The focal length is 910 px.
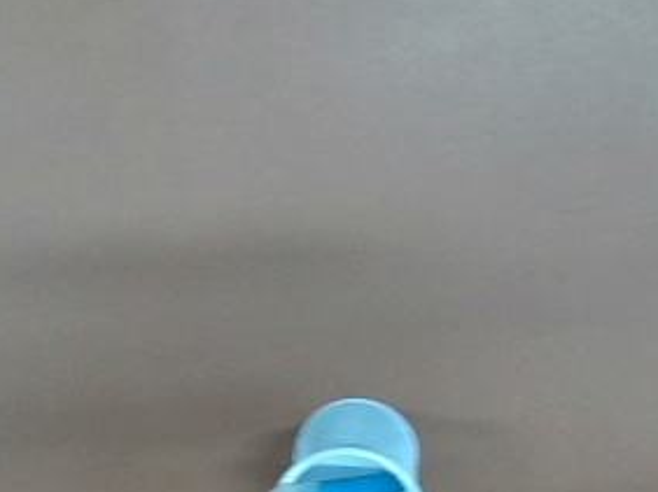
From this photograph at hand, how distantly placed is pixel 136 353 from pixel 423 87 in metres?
0.258

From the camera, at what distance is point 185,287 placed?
605 mm

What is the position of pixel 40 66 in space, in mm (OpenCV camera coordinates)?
(-184, -113, 591)

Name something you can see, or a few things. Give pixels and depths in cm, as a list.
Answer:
- blue marker (358, 490): 55.0 cm

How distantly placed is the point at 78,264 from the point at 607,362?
35.8 cm

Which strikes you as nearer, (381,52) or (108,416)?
(381,52)

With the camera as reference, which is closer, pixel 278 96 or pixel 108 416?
pixel 278 96

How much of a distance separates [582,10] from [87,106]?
31.2 cm

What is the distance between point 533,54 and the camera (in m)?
0.569

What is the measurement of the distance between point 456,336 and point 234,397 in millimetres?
156

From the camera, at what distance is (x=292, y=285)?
600 millimetres

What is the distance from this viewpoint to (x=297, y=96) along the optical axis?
58.2 cm

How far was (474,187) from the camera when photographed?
583 mm

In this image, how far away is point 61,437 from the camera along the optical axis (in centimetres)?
62.6

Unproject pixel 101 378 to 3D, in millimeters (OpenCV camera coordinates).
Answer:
(-158, 92, 618)

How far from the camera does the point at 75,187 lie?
600 mm

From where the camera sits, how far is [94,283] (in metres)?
0.609
